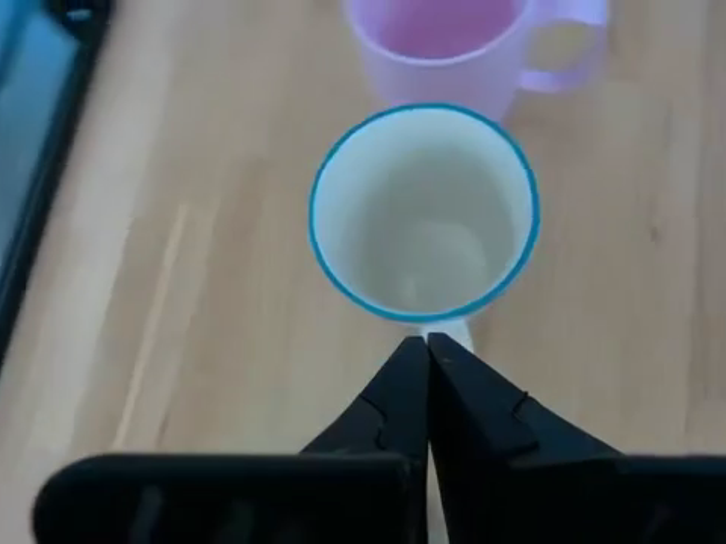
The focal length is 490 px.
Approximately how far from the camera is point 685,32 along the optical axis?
448 millimetres

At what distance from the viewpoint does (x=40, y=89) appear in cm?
55.2

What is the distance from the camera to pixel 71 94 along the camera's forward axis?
1.769ft

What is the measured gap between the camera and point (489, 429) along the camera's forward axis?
6.6cm

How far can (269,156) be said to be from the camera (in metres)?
0.489

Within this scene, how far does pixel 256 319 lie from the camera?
44.7 cm

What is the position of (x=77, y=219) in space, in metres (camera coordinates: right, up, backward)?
(-0.295, 0.054, -0.508)

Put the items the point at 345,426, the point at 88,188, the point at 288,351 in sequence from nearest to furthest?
the point at 345,426 < the point at 288,351 < the point at 88,188

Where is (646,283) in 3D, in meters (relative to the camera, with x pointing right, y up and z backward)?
(0.233, -0.009, -0.396)

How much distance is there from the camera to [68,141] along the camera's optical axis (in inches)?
21.00

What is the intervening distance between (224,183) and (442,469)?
447 mm

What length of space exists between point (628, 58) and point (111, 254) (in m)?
0.533

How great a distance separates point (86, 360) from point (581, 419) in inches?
17.47

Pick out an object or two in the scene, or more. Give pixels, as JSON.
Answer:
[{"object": "cream mug", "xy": [427, 212]}, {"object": "pink mug", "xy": [463, 43]}]

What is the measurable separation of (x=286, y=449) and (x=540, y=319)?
0.239m

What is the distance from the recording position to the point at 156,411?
0.441 m

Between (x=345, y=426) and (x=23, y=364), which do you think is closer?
(x=345, y=426)
